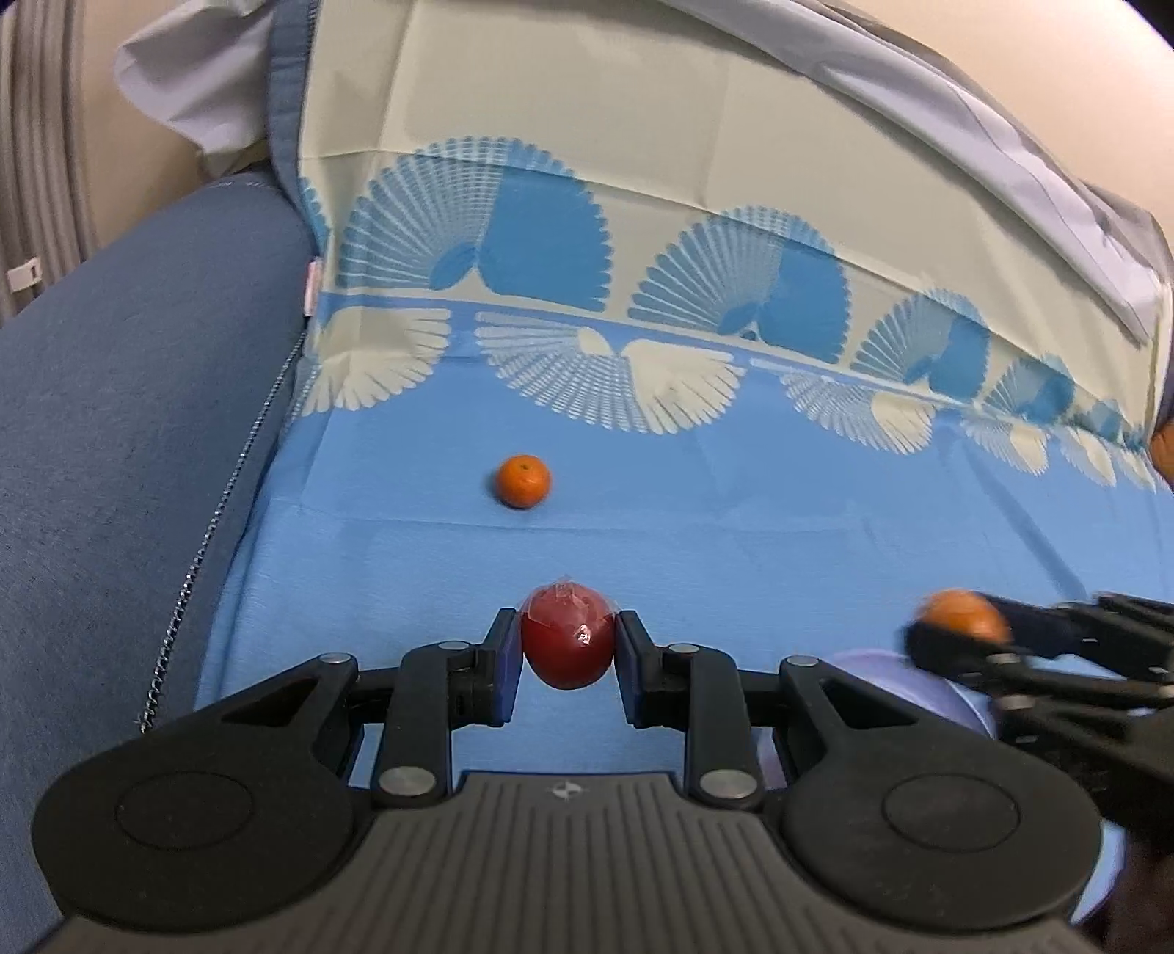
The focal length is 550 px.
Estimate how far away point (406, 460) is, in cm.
40.5
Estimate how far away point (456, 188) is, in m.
0.441
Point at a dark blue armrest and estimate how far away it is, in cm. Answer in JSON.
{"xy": [125, 412], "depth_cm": 20.5}
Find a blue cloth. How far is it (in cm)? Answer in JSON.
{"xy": [734, 558], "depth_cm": 38.9}
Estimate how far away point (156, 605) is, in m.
0.212
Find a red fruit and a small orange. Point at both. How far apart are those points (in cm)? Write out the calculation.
Red fruit: at (569, 635), depth ≈ 13.6 cm
Small orange: at (523, 481), depth ≈ 37.6 cm
Offset in the image plane ≈ 5.4 cm
Depth offset = 37.6 - 13.6 = 24.0 cm
Total distance = sqrt(offset in the image plane^2 + depth offset^2) = sqrt(5.4^2 + 24.0^2) = 24.6 cm
